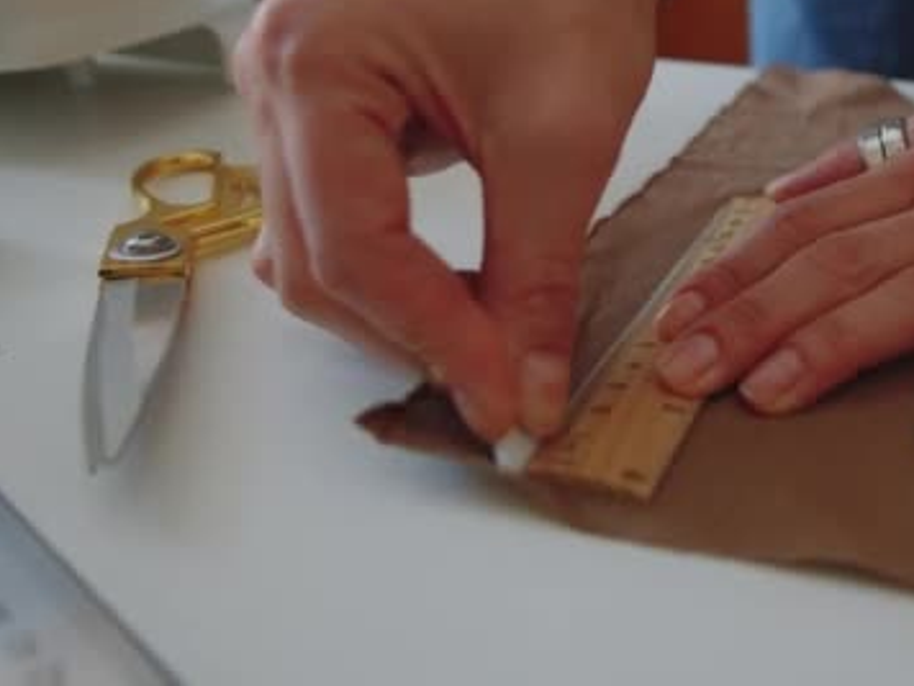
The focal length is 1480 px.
[request] 1cm: is the scissors blade at (127,360) wider than that?
[reply] Yes
[request] How far away does the scissors blade at (127,360) sit from the point where this was shot (cm)?
[reply] Depth: 52.8cm.
[request] What's the range from the camera to the gold-handled scissors at (155,289) (cm)?
[reply] Roughly 57.8cm.
